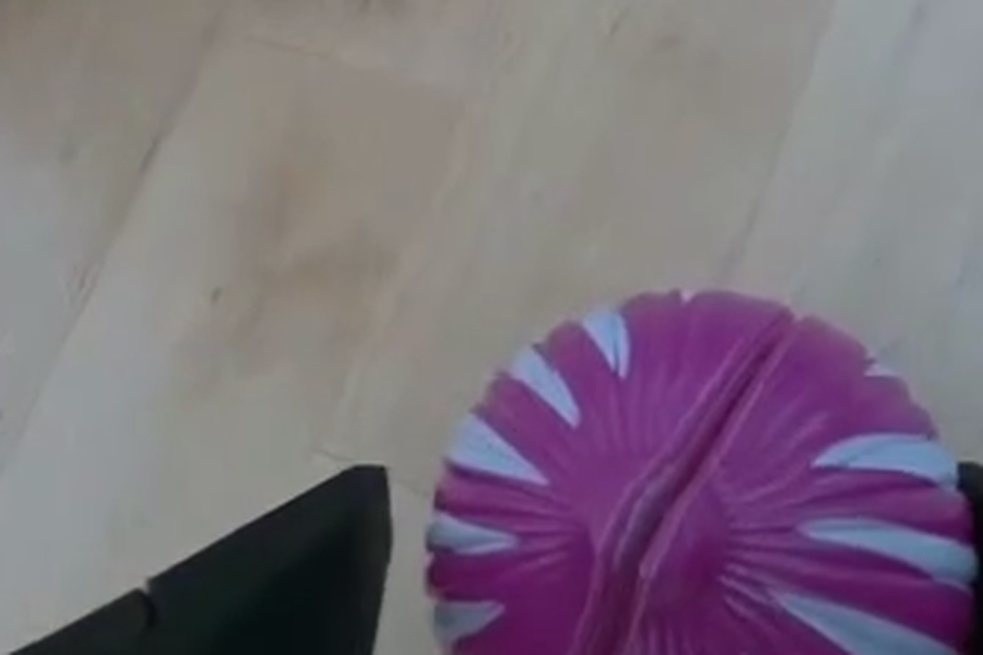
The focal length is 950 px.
Looking through the camera, the magenta ball is about 8.2 cm away.
